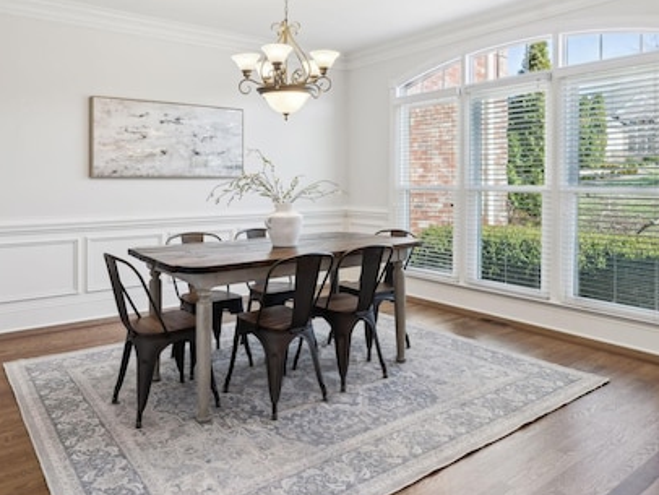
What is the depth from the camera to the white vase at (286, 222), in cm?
356.1
